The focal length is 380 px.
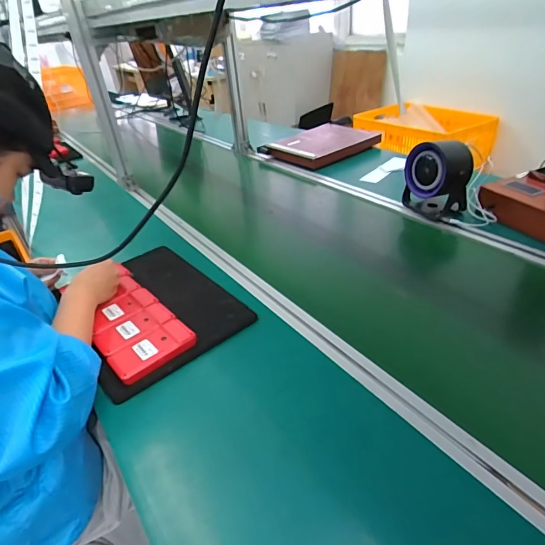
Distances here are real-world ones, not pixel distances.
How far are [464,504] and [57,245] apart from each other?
3.388ft

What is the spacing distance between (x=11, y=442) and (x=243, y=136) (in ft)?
4.346

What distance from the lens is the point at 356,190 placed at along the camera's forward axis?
113.5 centimetres

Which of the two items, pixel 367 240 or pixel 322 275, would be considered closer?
pixel 367 240

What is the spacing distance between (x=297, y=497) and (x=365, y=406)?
0.137 meters

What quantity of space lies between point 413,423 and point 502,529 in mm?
128

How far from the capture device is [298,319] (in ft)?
2.097

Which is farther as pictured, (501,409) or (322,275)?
(322,275)

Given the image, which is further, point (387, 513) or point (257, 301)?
point (257, 301)

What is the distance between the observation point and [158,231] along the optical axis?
95.6 centimetres

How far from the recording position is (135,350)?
575mm

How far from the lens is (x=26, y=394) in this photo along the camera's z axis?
16.25 inches

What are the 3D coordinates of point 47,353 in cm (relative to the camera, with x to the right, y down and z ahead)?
(-26.1, 9.4, 44.6)

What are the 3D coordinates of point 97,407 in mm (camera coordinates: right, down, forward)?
(-241, 185, 526)

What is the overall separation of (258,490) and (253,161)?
1297 mm

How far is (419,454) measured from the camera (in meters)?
0.433

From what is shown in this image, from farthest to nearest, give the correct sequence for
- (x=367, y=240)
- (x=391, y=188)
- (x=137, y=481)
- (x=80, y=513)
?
(x=367, y=240)
(x=391, y=188)
(x=80, y=513)
(x=137, y=481)

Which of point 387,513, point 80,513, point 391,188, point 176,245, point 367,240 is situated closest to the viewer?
point 387,513

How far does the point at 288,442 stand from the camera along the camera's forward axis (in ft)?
1.562

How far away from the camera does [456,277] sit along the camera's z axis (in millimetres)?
991

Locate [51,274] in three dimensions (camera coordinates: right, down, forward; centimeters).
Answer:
(-43.4, 0.5, 75.2)

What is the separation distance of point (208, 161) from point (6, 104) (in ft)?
5.381

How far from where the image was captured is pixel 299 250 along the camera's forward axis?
155.5 cm
